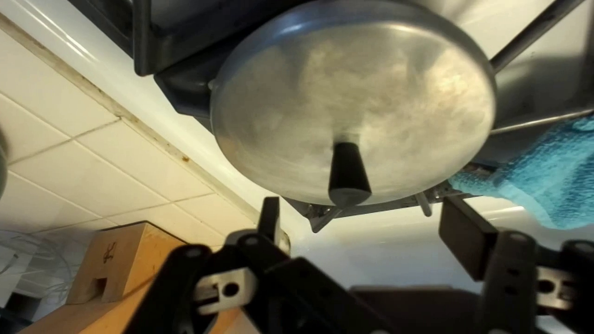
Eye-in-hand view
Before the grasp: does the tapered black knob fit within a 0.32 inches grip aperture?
No

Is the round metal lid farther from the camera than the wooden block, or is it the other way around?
The wooden block

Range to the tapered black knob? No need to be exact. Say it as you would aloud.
Seven inches

